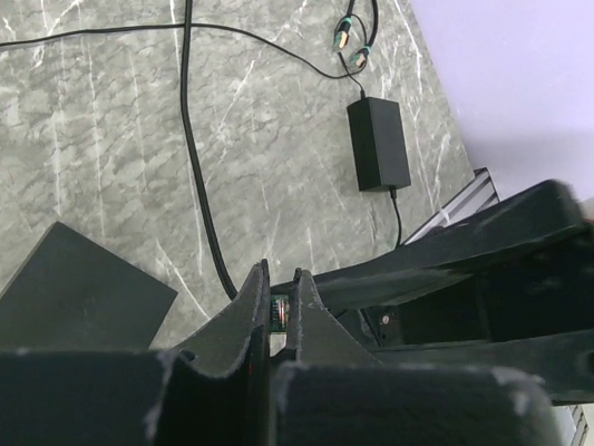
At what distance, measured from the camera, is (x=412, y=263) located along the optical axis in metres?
0.17

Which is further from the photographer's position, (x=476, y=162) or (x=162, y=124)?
(x=476, y=162)

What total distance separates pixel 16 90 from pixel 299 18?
0.31 m

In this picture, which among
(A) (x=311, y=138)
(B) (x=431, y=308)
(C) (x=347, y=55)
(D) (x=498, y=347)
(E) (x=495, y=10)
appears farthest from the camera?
(E) (x=495, y=10)

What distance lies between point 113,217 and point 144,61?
13.7cm

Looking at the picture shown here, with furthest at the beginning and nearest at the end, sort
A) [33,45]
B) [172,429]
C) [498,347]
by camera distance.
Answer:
[33,45] → [498,347] → [172,429]

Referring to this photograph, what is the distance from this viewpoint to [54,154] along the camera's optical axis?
318 millimetres

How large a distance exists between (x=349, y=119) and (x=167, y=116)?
23.0 cm

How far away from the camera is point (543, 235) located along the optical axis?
15.0 cm

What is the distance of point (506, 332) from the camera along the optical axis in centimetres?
16.7

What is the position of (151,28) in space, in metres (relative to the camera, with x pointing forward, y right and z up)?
(0.379, -0.127, 0.169)

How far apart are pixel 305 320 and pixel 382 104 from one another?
0.46 meters

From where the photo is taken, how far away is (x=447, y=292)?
0.19m

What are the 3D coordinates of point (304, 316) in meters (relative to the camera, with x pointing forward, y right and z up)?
(0.099, 0.002, -0.021)

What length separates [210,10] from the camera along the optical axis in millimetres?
422

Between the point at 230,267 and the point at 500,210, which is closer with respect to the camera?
the point at 500,210

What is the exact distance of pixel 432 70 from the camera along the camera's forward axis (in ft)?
2.19

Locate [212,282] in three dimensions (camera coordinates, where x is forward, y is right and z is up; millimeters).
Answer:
(383, -74, -52)

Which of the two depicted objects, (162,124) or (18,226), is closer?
(18,226)

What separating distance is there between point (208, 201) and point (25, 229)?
0.14m

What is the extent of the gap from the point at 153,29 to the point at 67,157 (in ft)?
0.46

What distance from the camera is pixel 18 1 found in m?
0.32

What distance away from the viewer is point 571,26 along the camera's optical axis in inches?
21.67
